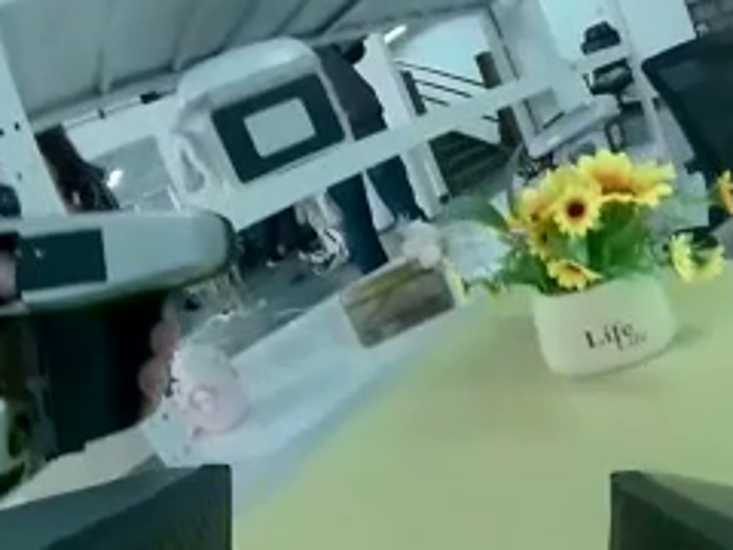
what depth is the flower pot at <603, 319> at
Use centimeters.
It's roughly 36.0 cm from the lens.
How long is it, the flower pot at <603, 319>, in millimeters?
119 mm end to end.
